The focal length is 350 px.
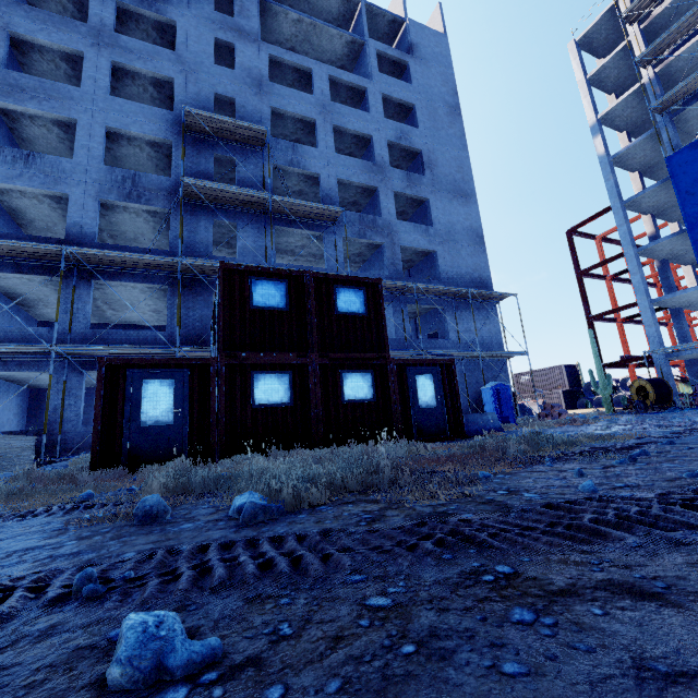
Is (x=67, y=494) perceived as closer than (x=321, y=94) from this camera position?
Yes

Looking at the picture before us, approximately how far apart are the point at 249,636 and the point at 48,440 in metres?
16.6

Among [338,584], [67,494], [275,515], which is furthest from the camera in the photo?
[67,494]

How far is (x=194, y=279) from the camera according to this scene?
1680 centimetres

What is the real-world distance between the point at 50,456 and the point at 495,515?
16641 mm

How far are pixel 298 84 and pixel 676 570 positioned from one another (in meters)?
30.5

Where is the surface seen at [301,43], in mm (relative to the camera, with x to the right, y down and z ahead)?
(-3469, -22366, 25516)

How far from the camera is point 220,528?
2625mm

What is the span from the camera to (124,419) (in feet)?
25.1

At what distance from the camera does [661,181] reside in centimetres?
2456

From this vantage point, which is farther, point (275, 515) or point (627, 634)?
point (275, 515)

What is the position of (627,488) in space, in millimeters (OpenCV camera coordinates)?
(2266, 1131, 2838)

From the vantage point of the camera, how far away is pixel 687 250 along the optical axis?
2619 centimetres

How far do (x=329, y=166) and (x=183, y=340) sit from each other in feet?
45.4

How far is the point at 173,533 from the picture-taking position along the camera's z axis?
8.46ft

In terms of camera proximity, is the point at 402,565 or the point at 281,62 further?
the point at 281,62

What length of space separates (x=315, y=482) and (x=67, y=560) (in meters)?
2.04

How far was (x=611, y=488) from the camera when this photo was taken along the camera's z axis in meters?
2.88

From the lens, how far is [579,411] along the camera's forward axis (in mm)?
32562

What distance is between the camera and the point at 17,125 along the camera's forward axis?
17.0 metres

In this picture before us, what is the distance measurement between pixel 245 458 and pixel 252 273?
4.98m

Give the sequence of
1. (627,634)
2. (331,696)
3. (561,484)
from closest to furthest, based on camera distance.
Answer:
(331,696), (627,634), (561,484)

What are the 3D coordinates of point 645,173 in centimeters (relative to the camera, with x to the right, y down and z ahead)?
(2512, -1485, 2961)
